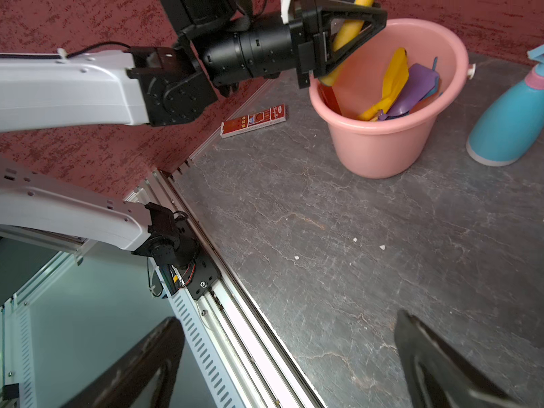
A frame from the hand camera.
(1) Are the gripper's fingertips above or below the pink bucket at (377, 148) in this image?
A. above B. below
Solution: B
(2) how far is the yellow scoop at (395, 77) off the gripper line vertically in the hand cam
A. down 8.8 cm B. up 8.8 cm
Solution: B
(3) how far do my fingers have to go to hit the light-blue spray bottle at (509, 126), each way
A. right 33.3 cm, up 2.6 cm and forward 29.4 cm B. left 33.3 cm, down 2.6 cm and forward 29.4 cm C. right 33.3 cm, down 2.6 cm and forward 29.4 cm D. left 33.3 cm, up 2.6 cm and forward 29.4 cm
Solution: A
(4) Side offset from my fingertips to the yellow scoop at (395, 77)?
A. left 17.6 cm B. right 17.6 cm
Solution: B
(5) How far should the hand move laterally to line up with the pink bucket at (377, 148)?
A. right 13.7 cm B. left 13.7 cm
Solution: A
